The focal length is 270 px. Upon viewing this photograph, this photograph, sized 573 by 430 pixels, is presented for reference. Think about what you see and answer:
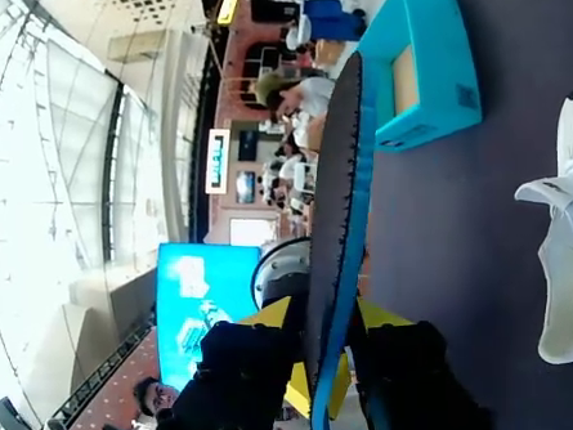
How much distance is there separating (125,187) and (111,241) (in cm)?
120.9

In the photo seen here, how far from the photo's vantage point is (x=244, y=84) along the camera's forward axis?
6.344m

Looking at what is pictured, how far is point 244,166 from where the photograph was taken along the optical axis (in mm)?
6502

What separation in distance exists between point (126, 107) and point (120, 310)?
4324mm

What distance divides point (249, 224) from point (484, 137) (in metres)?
6.059

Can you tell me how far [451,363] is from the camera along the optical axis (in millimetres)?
429

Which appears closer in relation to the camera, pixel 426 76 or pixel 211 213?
pixel 426 76

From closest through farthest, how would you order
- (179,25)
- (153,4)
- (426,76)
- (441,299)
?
(426,76), (441,299), (153,4), (179,25)

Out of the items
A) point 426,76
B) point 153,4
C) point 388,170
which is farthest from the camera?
point 153,4

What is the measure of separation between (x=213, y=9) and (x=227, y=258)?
6520mm

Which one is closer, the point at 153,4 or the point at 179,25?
the point at 153,4

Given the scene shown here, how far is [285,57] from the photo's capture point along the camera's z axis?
19.540ft

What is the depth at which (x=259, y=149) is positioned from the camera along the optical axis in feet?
21.311

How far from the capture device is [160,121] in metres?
5.225

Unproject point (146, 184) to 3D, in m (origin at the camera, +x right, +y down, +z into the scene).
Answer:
(-3.110, -0.612, 5.382)

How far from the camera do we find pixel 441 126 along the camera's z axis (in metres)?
0.428

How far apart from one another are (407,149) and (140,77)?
640.1cm

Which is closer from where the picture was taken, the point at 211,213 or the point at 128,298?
the point at 128,298

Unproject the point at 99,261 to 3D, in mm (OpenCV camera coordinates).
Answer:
(-3768, 974, 4438)

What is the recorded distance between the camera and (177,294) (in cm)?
146.4

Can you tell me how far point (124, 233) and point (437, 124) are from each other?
6246mm

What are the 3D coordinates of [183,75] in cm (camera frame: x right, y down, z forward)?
(-253.9, -320.5, 547.2)

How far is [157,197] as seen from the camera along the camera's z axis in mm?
5548
